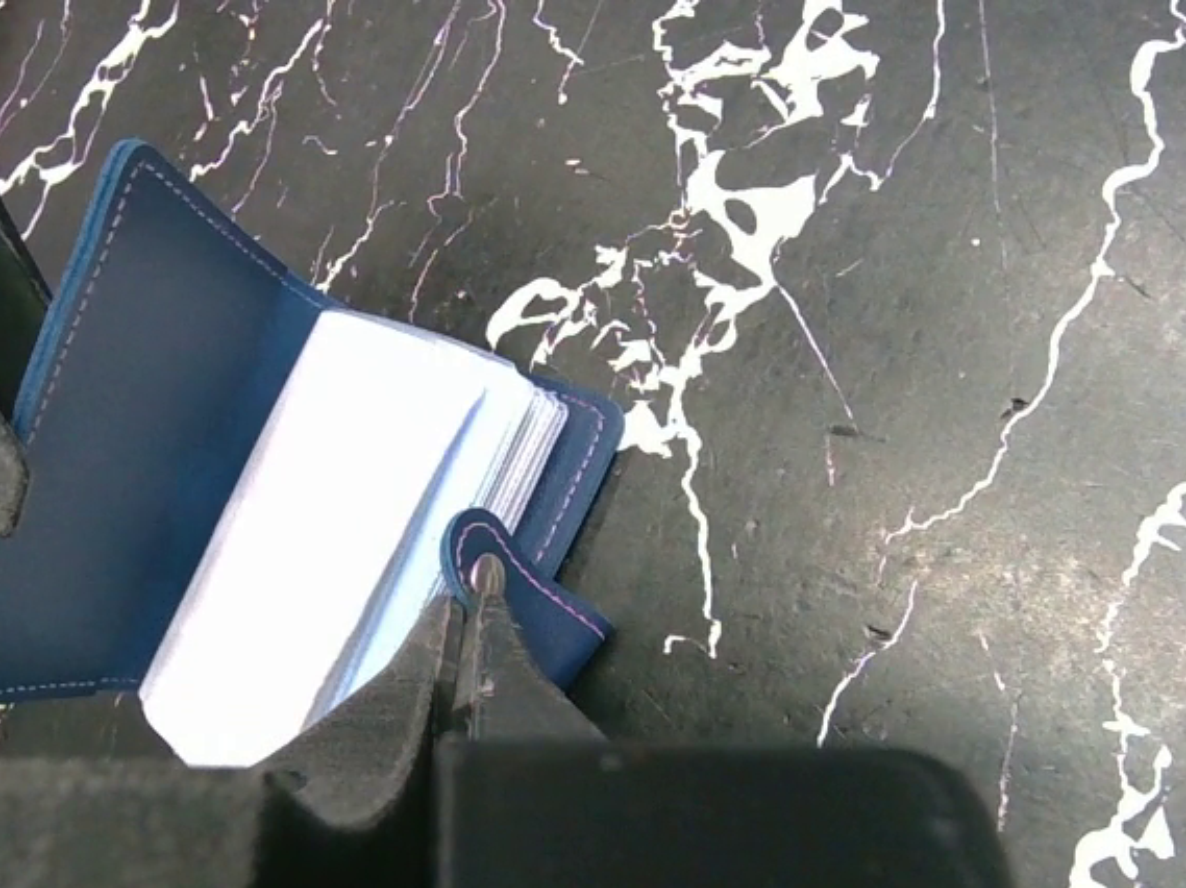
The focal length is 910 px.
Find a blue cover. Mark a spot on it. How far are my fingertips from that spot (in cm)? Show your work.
Where the fingertips would meet: pixel (464, 617), depth ≈ 14.9 cm
Blue cover: pixel (182, 317), depth ≈ 17.0 cm
Ahead = object depth - fingertip depth = 17.0 - 14.9 = 2.1 cm
Right of the fingertips ≈ -5.4 cm
Down from the fingertips ≈ -5.4 cm
Total distance = √(ahead² + right² + down²) = √(2.1² + (-5.4)² + (-5.4)²) = 7.9 cm
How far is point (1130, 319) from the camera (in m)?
0.150
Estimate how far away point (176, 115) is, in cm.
27.0
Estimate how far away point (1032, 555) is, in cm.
14.8
